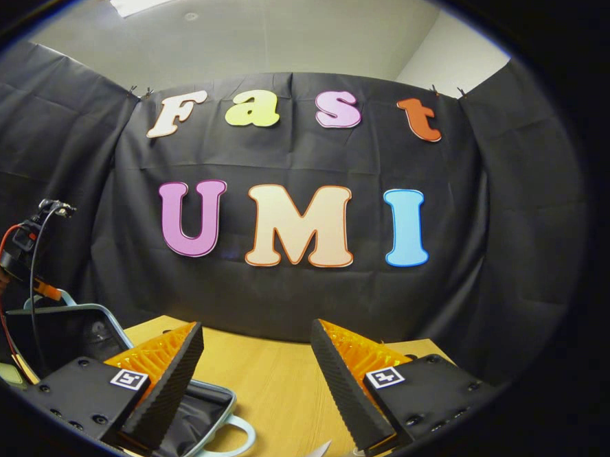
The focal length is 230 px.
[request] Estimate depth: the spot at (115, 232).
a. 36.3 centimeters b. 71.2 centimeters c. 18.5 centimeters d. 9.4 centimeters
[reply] b
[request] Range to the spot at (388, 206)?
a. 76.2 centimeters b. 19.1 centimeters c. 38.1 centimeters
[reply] a
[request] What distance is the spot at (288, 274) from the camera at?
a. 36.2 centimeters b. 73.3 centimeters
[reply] b
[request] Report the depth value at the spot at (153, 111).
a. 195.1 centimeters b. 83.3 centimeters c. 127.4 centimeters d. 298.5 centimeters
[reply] b
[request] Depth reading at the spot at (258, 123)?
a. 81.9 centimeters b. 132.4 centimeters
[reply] a
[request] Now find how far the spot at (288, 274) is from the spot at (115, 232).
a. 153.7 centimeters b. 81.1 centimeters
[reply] b
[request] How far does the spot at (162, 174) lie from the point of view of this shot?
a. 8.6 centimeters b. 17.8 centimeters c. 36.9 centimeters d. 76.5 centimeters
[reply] d
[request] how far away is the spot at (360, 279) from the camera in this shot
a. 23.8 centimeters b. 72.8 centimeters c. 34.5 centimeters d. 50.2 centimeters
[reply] b
